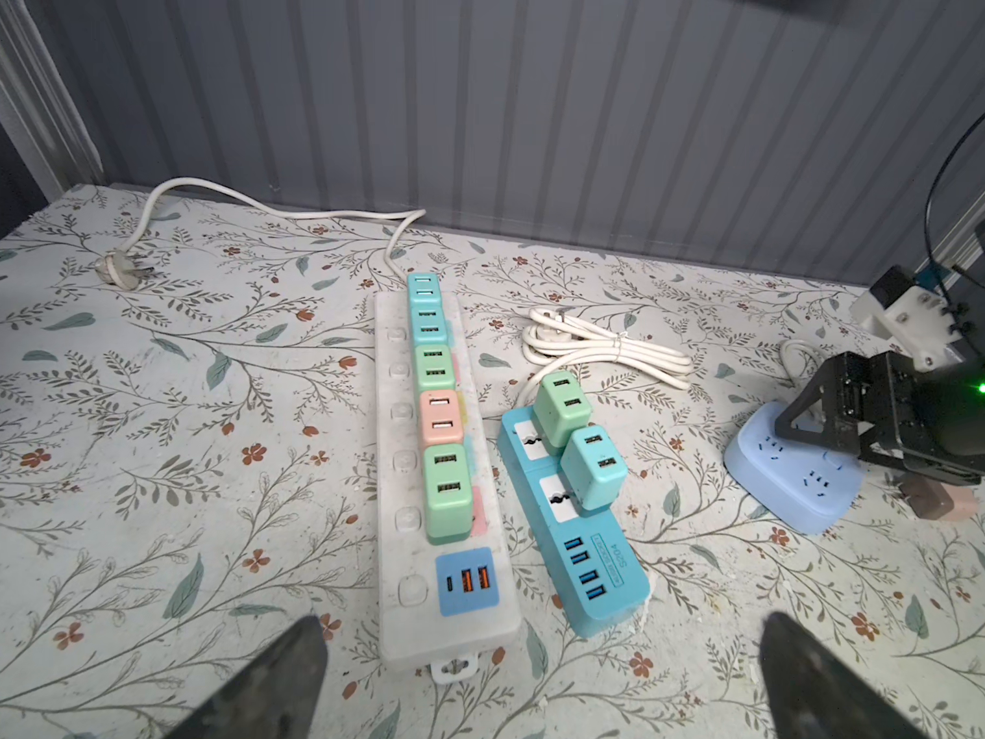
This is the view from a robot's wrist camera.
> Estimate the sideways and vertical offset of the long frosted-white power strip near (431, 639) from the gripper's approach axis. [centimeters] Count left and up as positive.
(+5.8, -13.3)
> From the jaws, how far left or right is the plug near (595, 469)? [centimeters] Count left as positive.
-3.6
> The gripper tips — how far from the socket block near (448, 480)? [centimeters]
16.6
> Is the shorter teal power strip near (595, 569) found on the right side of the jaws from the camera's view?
yes
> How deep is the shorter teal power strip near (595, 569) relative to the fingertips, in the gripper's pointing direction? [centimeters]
14.0
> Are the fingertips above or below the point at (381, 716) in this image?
above
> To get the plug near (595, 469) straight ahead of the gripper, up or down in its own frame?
down
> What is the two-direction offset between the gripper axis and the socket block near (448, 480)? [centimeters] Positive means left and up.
(+5.1, -6.8)
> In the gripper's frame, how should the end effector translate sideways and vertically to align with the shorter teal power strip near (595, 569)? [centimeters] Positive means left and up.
(-3.7, -13.4)
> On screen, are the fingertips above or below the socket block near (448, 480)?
below
